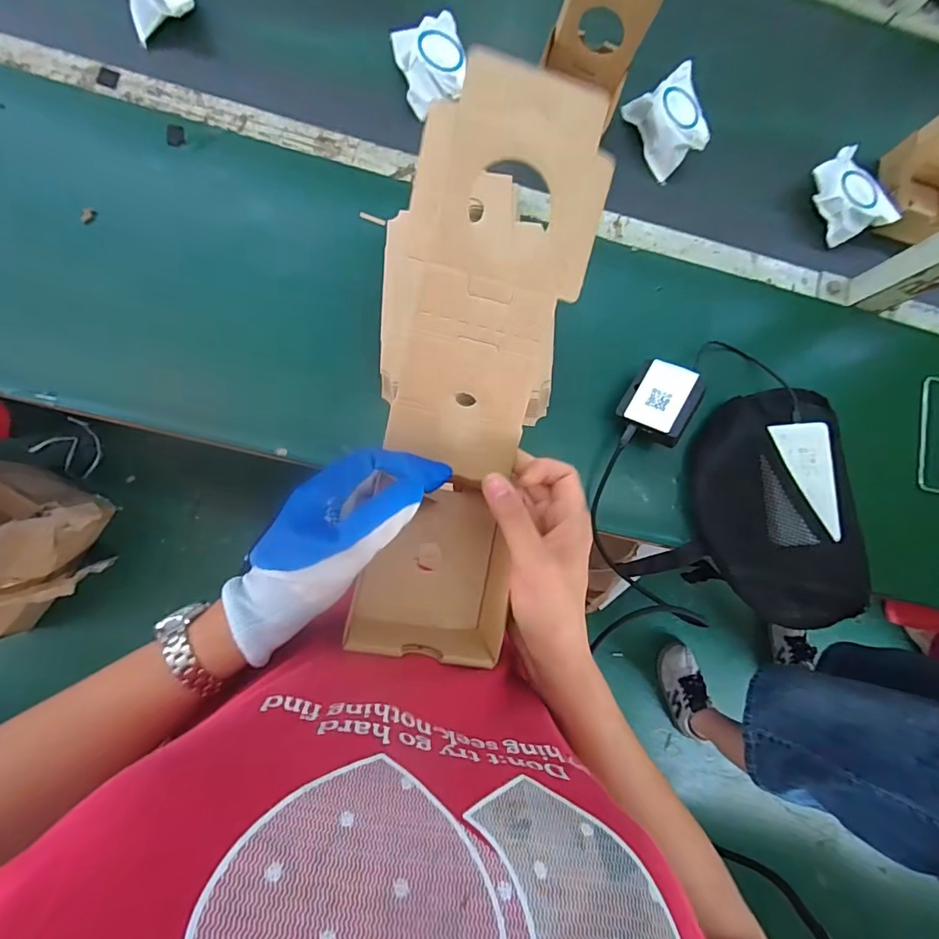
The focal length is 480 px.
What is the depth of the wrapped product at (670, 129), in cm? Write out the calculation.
Edge pixels: (620, 115), (692, 64)
Real span ≈ 11.2 cm
Apparent span = √((692 − 620)² + (115 − 64)²) = 88 px
Depth = focal length × real span ÷ apparent span = 480 × 11.2 ÷ 88 = 61.1 cm
